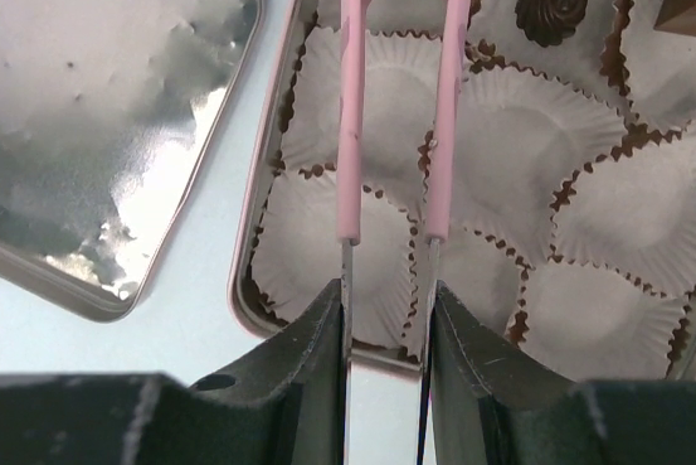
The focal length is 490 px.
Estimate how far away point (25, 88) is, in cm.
22.7
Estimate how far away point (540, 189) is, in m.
0.212
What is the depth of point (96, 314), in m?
0.245
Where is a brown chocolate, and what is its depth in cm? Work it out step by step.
Position in the image: (553, 1)
Opposite edges: (516, 8), (585, 8)
Apparent size = 585 − 516 = 69 px
Actual size ≈ 2.6 cm
Depth = focal length × actual size ÷ apparent size = 490 × 2.6 ÷ 69 = 18.5 cm
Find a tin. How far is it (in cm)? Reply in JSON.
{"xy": [122, 27], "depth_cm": 21.9}
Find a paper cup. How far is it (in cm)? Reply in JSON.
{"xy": [645, 214], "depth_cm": 21.5}
